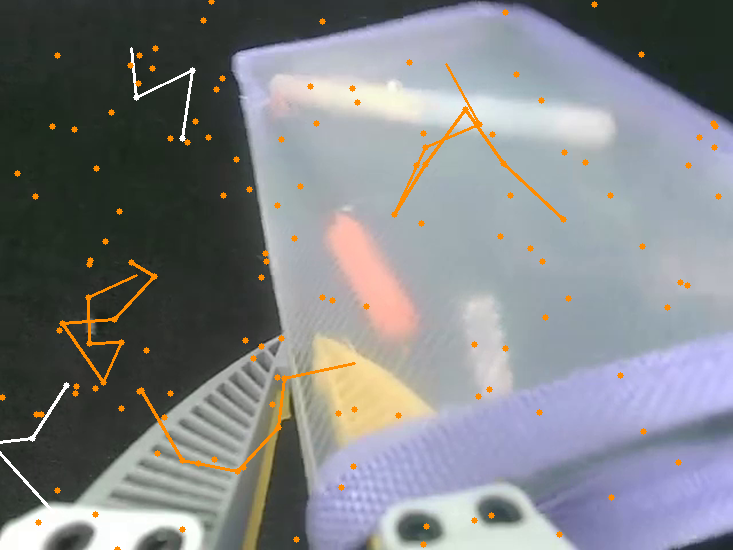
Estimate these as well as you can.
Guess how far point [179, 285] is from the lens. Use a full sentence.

The picture puts point [179, 285] at a depth of 304 millimeters.

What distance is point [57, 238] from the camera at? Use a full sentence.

The estimated depth of point [57, 238] from the camera is 304 millimeters.

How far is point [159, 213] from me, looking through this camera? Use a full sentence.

The camera is separated from point [159, 213] by 303 millimeters.

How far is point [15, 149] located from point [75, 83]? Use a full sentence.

The segment joining point [15, 149] and point [75, 83] has a length of 52 millimeters.

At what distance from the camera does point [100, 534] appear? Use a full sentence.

Point [100, 534] sits 54 millimeters from the camera.

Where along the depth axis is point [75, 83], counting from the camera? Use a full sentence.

The depth of point [75, 83] is 296 millimeters.

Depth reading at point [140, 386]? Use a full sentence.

Judging by eye, point [140, 386] is 307 millimeters from the camera.

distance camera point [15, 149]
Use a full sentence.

Point [15, 149] sits 299 millimeters from the camera.

